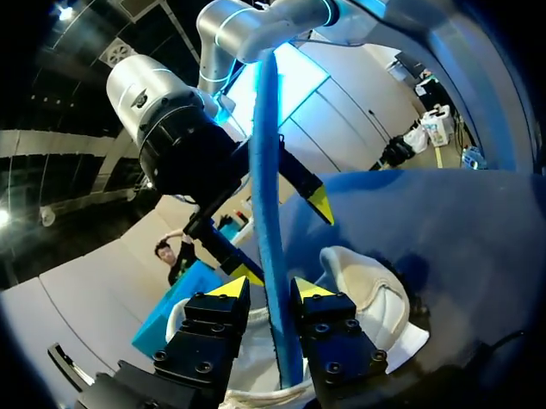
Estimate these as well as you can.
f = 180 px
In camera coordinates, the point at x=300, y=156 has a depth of 208 cm.
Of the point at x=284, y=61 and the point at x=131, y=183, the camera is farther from the point at x=131, y=183.
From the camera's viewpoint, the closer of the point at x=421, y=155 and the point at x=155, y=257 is the point at x=421, y=155.
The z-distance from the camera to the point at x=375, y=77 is 172 cm.
